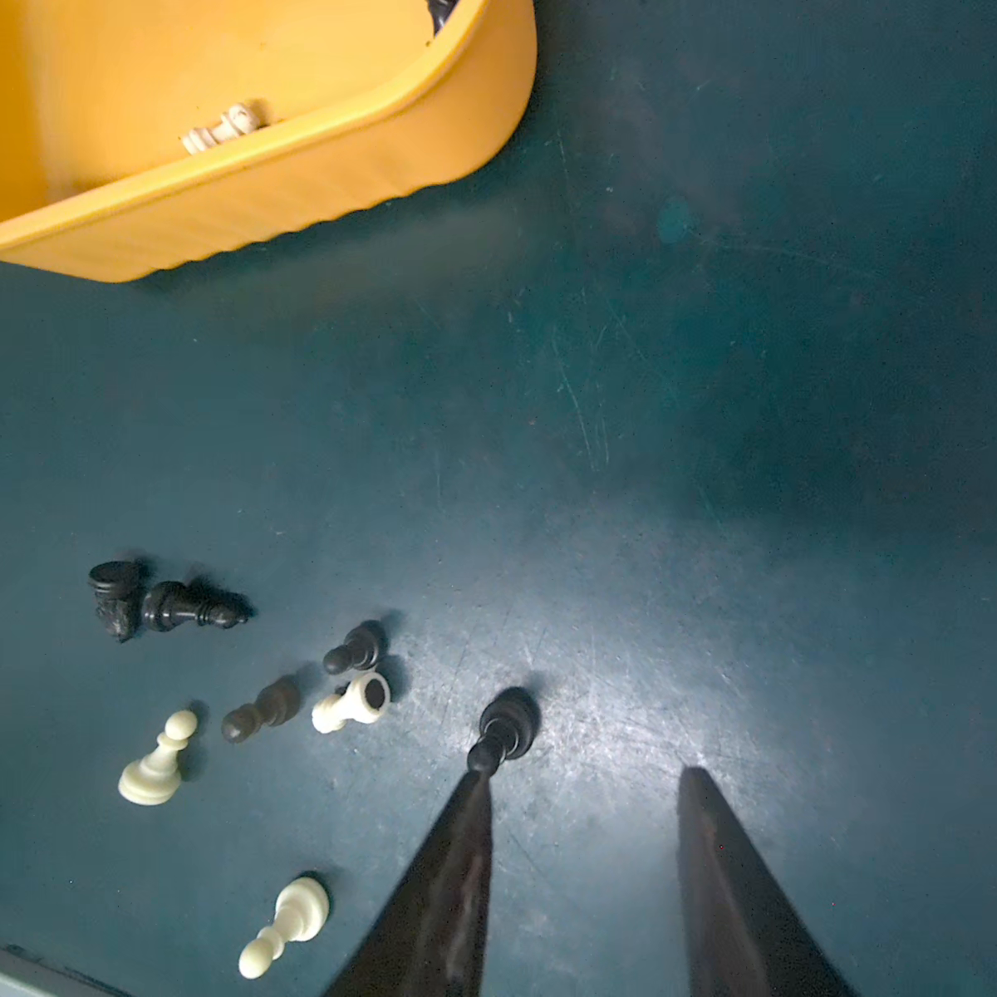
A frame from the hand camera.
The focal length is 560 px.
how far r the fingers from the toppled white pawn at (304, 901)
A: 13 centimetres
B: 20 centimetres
B
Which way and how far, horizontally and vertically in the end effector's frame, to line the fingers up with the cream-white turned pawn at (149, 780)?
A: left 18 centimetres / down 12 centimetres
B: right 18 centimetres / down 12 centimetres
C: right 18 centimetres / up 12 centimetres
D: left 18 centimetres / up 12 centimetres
A
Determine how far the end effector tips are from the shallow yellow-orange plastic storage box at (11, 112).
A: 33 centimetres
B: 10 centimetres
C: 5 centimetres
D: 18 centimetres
A
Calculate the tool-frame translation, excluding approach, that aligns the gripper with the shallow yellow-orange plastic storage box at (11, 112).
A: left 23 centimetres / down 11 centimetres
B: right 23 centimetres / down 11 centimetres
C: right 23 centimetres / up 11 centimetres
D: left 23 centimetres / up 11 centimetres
D
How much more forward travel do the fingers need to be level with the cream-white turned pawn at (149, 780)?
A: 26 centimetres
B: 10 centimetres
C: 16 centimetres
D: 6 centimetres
B
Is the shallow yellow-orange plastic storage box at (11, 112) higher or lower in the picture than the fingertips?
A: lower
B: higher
B
